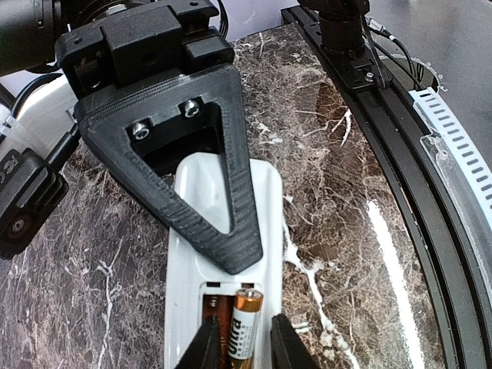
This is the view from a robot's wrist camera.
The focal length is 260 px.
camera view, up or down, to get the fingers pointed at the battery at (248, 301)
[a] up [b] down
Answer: a
